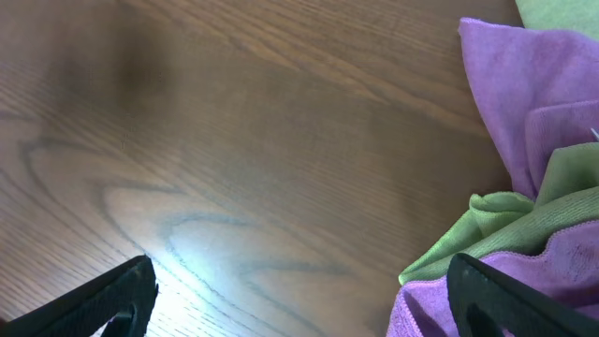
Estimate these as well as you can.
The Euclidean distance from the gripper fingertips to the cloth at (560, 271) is 23.7 cm.
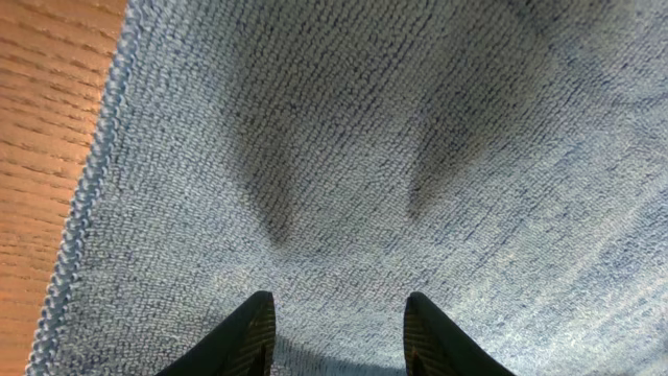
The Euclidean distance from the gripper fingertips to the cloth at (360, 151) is 4.6 cm.
